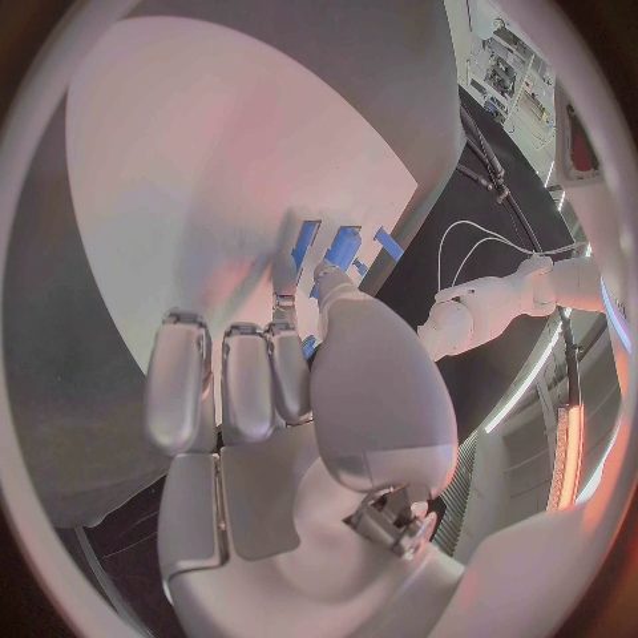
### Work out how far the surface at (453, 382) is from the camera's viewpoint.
71.9 cm

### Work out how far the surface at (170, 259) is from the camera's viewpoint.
6.7 cm

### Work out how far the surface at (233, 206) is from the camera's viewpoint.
7.7 cm

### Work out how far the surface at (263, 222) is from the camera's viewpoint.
9.7 cm

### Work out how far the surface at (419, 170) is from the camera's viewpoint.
21.2 cm

